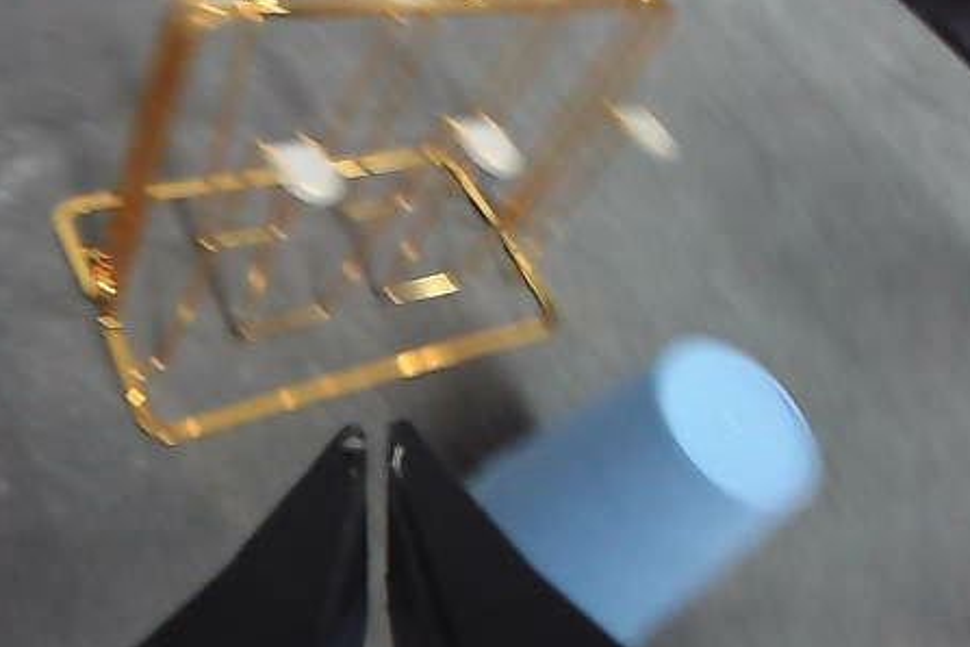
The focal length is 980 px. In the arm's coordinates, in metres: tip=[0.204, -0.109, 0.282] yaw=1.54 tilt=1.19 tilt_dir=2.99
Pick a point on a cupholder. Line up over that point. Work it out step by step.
Cupholder: at (320, 185)
Going straight down, the gripper lands: below the image
Error right in the image ~ 0.015 m
Error up in the image ~ 0.178 m
Image right, in the arm's axes = (cos(yaw), sin(yaw)) = (cos(1.54), sin(1.54)) = (0.031, 1.000)
Image up, in the arm's axes = (-sin(yaw), cos(yaw)) = (-1.000, 0.031)
Move = error right * image right + error up * image up = 0.015 * (0.031, 1.000) + 0.178 * (-1.000, 0.031) = (-0.178, 0.021) m
Target = tip + move = (0.204, -0.109) + (-0.178, 0.021) = (0.026, -0.088) m
Length of the move = sqrt((-0.178)**2 + 0.021**2) = 0.179 m
Lined up already (within 0.02 m)? 0.179 >= 0.02, so no
